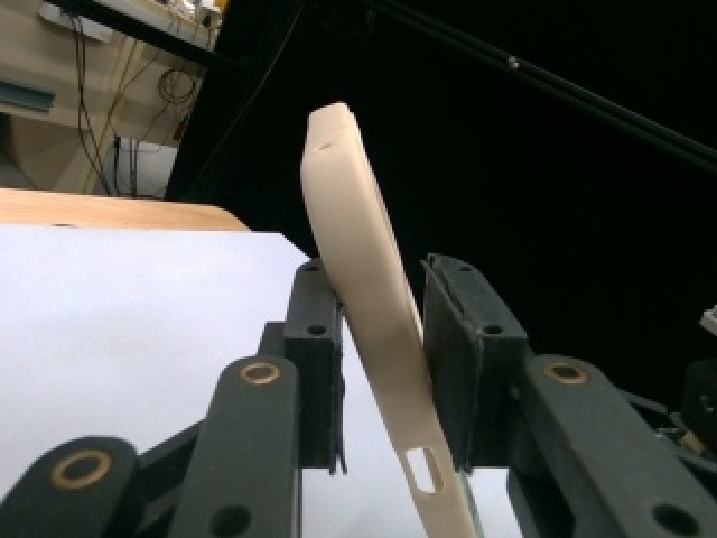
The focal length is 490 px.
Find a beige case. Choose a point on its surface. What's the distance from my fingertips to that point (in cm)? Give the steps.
Where the fingertips would meet: at (376, 300), depth ≈ 11.4 cm
Beige case: at (352, 229), depth ≈ 9.1 cm
Forward = object depth - fingertip depth = 9.1 - 11.4 = -2.3 cm
Right of the fingertips ≈ -0.6 cm
Down from the fingertips ≈ -1.5 cm
Straight-line distance = sqrt(forward^2 + right^2 + down^2) = sqrt((-2.3)^2 + (-0.6)^2 + (-1.5)^2) = 2.8 cm
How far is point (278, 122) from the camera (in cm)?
148.3
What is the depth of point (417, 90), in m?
1.27
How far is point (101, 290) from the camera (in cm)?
34.7
